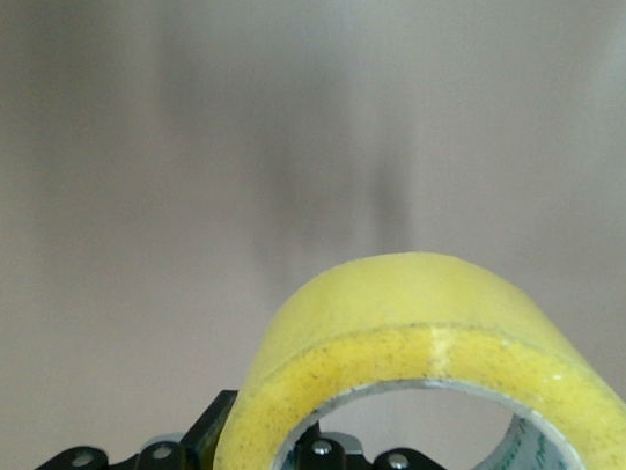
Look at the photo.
[request] Pick the nearer of point 36,229 and point 522,461.
[reply] That's point 522,461.
[request] How far from the camera would you say point 557,183 is? A rough figure will do.
[reply] Its depth is about 338 millimetres.
[request] Find the depth of point 422,419. A rough figure will do.
[reply] Roughly 340 millimetres from the viewpoint.
[request] Please report the distance between the lens and point 421,240. A rough figure will do.
[reply] About 337 millimetres.
[request] How far does point 277,2 lie from the point of view of this shot? A rough figure will do.
[reply] The camera is 329 millimetres from point 277,2.
[request] the depth at point 140,226? A rough figure will do.
[reply] 333 millimetres or so.
